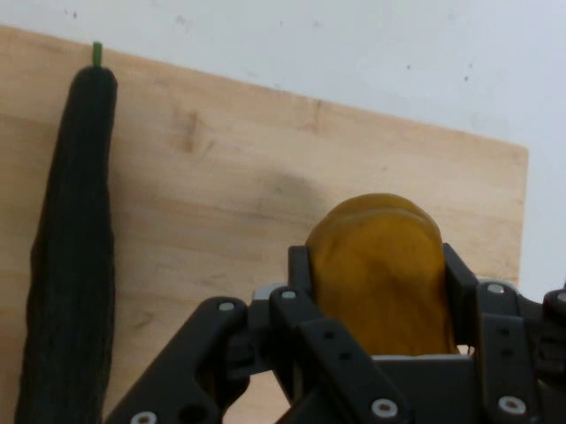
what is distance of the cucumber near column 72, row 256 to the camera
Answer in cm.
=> It's about 23.0 centimetres away.
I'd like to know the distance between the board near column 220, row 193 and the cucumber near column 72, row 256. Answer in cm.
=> It comes to 7.8 centimetres.
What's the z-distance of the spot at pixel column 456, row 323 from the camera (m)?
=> It's about 0.163 metres away.
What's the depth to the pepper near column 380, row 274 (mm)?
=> Depth: 168 millimetres.
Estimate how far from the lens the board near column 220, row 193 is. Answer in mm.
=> I'd say 274 millimetres.
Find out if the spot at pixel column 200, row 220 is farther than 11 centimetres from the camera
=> Yes.
